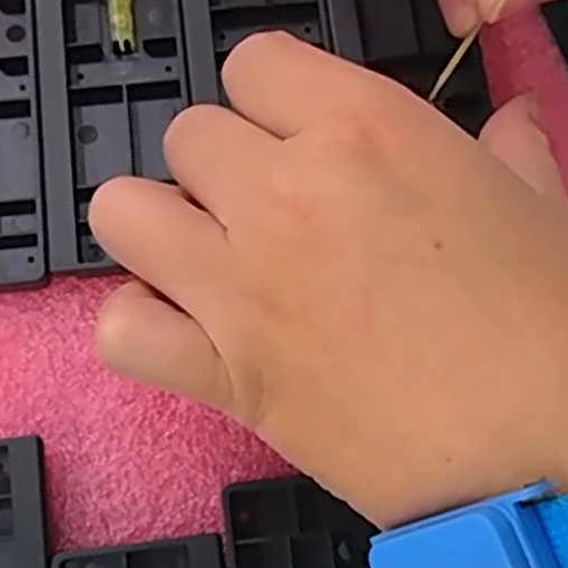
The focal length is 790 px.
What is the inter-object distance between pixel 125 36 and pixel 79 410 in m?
0.111

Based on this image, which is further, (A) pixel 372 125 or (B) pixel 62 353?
(B) pixel 62 353

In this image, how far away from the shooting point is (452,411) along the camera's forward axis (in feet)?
0.465

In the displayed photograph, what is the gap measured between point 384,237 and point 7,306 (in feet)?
0.383

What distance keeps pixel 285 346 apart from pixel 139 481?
2.76 inches

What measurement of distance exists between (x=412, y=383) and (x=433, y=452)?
1.3cm

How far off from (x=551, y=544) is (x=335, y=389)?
47 mm

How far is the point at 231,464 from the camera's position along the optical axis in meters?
0.206

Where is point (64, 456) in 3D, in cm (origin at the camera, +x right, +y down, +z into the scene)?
(-5.8, 4.6, 20.3)

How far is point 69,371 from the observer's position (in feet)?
0.693

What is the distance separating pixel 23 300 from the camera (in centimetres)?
21.6

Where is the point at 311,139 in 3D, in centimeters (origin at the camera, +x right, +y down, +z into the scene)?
(0.5, -2.8, 16.3)

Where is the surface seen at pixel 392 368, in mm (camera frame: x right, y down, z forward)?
(20, 16, 146)

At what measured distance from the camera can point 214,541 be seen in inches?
7.56

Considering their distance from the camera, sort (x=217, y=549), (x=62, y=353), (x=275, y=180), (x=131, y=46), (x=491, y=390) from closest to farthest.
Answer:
(x=491, y=390) → (x=275, y=180) → (x=217, y=549) → (x=62, y=353) → (x=131, y=46)

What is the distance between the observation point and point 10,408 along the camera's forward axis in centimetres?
20.6

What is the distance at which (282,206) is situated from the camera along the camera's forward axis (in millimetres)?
157

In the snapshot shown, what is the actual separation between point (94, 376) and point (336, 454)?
0.083 m

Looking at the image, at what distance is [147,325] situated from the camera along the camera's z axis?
165mm

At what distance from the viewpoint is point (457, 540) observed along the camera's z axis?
0.429 feet

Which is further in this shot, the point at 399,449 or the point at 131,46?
the point at 131,46

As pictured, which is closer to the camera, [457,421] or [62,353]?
[457,421]

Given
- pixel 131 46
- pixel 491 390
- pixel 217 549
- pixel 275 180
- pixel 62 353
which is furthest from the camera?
pixel 131 46
